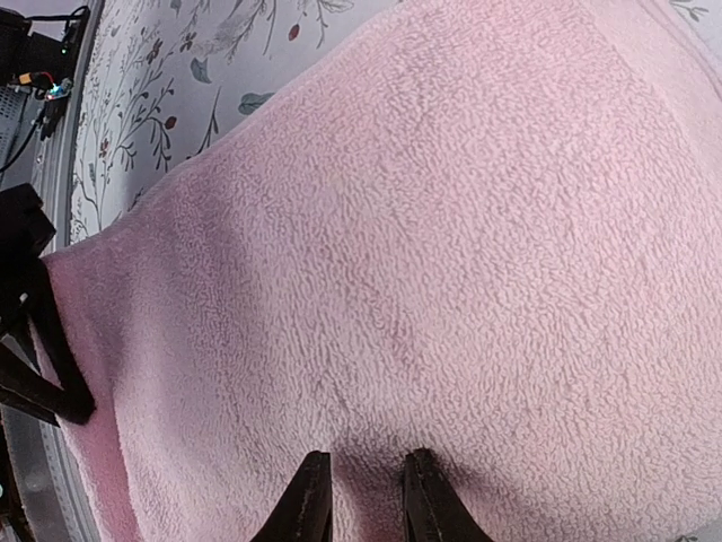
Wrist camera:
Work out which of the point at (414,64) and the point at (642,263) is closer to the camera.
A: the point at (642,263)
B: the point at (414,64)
A: the point at (642,263)
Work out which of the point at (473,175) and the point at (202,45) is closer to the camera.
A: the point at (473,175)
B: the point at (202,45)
A: the point at (473,175)
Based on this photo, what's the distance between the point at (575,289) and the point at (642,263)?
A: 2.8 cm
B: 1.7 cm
B: 1.7 cm
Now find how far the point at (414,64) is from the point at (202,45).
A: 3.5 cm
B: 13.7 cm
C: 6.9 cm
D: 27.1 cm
B: 13.7 cm
